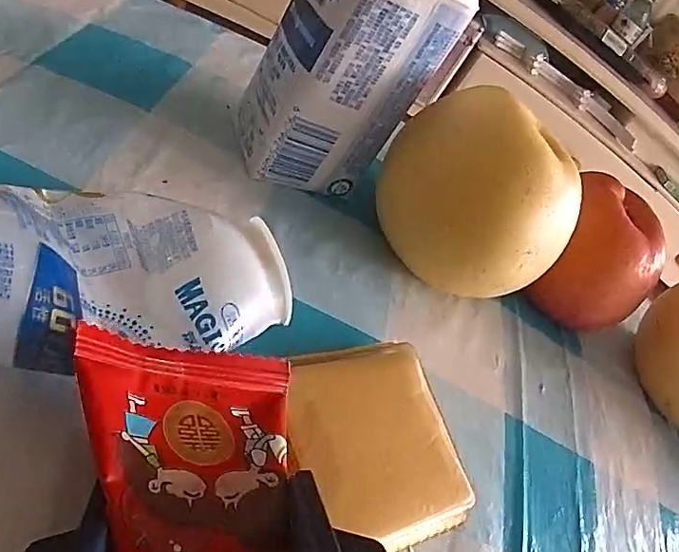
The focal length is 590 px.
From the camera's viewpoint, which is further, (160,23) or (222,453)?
(160,23)

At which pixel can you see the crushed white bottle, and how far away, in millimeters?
[104, 293], 128 millimeters

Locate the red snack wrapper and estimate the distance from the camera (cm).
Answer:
(200, 503), 9.9 cm

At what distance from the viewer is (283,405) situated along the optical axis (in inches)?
4.49

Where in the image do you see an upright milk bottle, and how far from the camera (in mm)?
(361, 28), 175 mm

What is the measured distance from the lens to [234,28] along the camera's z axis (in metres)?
1.296

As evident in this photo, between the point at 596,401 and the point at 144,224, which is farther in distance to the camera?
the point at 596,401

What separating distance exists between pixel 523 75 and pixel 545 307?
1.068 m

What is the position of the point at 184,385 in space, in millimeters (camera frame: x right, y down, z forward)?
(-29, 21, 107)

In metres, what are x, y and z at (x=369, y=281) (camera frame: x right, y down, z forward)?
(0.011, 0.002, 0.214)

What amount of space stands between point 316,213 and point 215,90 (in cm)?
7.8

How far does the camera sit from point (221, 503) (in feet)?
0.330

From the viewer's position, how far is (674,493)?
24.5 centimetres

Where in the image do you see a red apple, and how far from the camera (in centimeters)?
[604, 255], 23.4 centimeters

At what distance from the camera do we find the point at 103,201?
0.480ft

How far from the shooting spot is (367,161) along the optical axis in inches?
8.77

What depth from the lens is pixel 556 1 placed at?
122.1 cm

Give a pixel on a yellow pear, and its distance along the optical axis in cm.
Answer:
[479,189], 19.3 cm

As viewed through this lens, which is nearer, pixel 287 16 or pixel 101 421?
pixel 101 421

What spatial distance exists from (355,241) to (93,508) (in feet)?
0.499

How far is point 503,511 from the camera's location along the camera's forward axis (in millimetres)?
178

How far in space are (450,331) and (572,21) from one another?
1.245 meters

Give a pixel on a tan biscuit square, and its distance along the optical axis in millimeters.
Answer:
(375, 446), 153 millimeters
